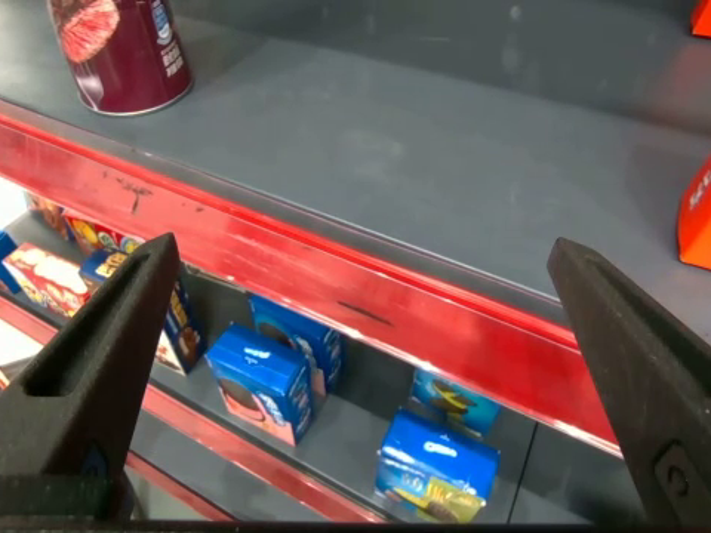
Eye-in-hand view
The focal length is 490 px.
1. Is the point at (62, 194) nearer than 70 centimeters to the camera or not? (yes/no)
Yes
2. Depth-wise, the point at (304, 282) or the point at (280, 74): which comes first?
The point at (304, 282)
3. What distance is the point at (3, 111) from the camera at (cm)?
About 28.1 centimeters
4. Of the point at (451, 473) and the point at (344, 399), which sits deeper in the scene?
The point at (344, 399)
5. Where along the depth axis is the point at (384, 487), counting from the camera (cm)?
About 50.4 centimeters
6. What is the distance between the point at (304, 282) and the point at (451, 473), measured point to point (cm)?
About 28.7 centimeters
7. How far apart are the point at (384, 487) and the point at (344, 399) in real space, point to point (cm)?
About 13.3 centimeters
